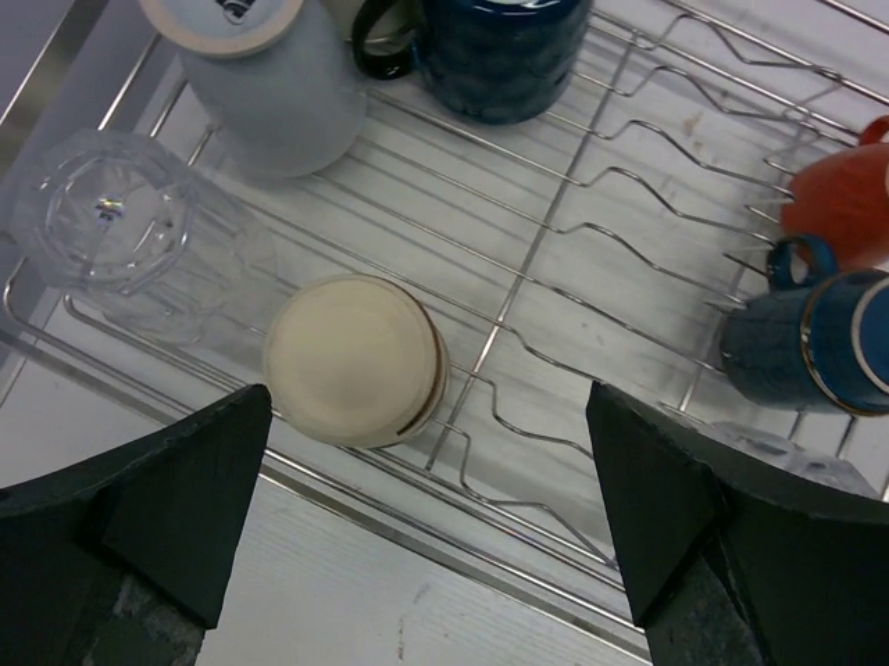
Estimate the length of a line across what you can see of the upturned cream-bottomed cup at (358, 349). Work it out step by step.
Actual span: about 6.5 cm
Edges: (339, 446), (373, 276)
Apparent span = sqrt((373 - 339)^2 + (446 - 276)^2) = 173 px
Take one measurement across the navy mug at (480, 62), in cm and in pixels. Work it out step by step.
Actual span: about 11.0 cm
Edges: (356, 62), (574, 62)
Apparent span = 574 - 356 = 218 px
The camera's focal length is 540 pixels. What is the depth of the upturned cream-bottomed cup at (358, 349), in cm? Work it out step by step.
Depth = focal length * actual span / apparent span = 540 * 6.5 / 173 = 20.3 cm
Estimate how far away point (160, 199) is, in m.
0.203
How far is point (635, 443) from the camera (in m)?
0.114
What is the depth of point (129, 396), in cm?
30.9
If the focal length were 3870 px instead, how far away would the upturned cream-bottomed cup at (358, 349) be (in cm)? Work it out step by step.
Depth = focal length * actual span / apparent span = 3870 * 6.5 / 173 = 145.4 cm
